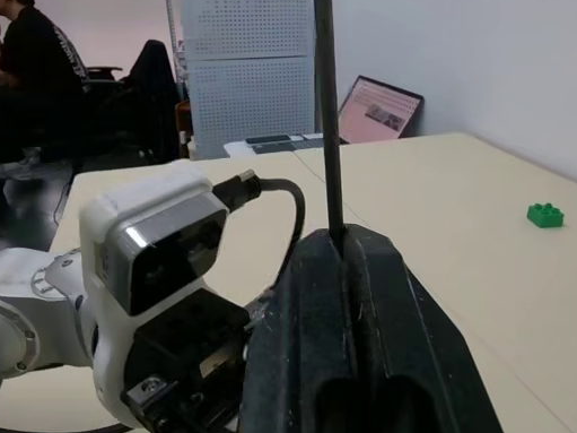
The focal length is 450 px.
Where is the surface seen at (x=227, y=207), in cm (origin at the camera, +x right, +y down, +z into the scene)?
(-2.3, -0.4, 17.0)

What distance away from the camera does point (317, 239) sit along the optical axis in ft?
0.280

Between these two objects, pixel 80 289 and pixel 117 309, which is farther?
pixel 80 289

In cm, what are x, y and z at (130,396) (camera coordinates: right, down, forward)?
(-5.5, 6.3, 15.8)

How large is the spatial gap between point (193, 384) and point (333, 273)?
0.107 metres

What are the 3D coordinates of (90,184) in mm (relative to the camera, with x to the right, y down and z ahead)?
(-307, -49, 692)

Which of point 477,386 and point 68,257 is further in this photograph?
point 68,257

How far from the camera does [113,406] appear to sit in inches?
6.79

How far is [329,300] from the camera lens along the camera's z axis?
0.070 meters

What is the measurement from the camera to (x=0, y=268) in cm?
23.4

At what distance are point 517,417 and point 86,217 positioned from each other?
0.317m

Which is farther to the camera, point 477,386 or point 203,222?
point 203,222

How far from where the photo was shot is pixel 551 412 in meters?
0.317

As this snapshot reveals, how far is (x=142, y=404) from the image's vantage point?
0.152 m

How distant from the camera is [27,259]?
9.51 inches

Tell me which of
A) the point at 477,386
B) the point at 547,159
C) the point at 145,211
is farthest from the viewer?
the point at 547,159

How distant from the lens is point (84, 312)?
0.204 meters

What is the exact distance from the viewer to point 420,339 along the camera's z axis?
0.064 m

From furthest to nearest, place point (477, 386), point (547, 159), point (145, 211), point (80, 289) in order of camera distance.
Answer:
point (547, 159)
point (80, 289)
point (145, 211)
point (477, 386)

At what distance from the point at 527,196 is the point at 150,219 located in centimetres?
62.8

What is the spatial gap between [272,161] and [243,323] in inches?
24.75

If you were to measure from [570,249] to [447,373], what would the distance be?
539 mm

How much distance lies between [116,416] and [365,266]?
0.477ft
